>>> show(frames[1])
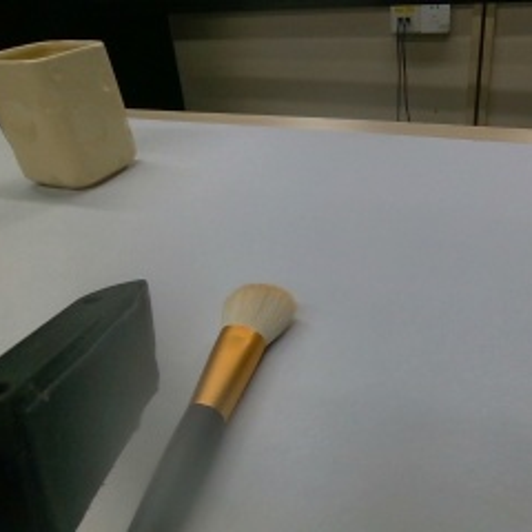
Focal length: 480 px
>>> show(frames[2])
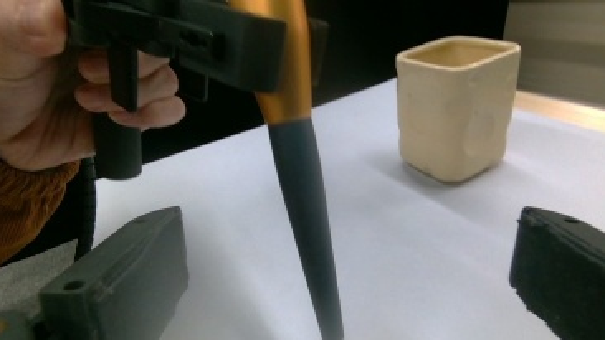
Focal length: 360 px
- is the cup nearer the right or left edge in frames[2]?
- right
